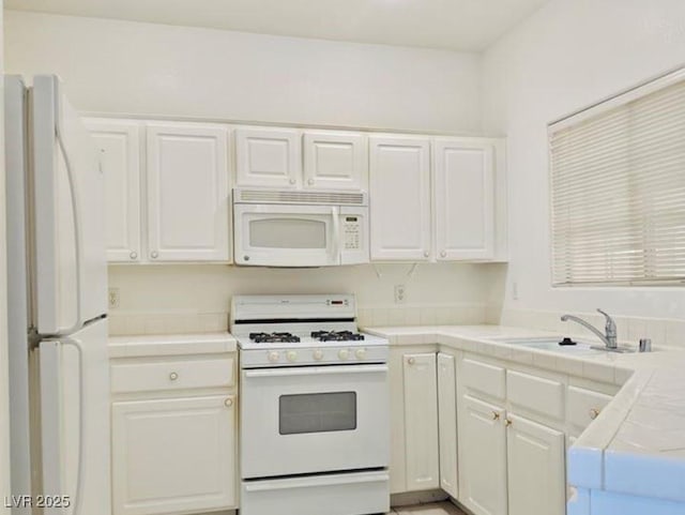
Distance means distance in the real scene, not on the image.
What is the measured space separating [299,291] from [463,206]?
1094 mm

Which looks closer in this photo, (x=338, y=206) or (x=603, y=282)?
(x=603, y=282)

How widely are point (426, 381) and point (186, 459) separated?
1.25 m

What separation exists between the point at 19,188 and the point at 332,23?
263 centimetres

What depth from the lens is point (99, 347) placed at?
1.81 meters

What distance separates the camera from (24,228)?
1.27 meters

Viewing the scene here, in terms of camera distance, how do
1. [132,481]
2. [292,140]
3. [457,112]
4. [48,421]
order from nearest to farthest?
[48,421]
[132,481]
[292,140]
[457,112]

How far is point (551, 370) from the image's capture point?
2.31m

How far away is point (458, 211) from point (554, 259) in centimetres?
64

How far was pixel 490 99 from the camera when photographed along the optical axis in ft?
12.8

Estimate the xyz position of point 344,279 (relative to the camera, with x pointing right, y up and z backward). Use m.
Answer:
(0.01, -0.14, -3.77)

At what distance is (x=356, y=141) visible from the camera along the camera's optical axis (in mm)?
3494

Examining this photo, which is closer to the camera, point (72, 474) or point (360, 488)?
point (72, 474)

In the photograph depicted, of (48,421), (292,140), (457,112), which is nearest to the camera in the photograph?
(48,421)

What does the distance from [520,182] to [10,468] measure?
3002 mm

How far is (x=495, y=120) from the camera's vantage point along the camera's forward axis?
12.7 ft

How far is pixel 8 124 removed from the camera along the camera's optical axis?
4.17 ft

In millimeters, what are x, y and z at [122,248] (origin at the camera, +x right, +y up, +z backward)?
(-1123, 44, -3170)

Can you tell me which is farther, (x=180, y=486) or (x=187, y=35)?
(x=187, y=35)

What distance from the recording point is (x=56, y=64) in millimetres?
3396

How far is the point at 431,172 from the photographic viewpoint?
3609mm

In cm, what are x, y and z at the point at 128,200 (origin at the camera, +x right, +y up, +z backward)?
(-109, 29, -318)

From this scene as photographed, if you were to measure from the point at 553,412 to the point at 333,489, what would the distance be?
1237 mm
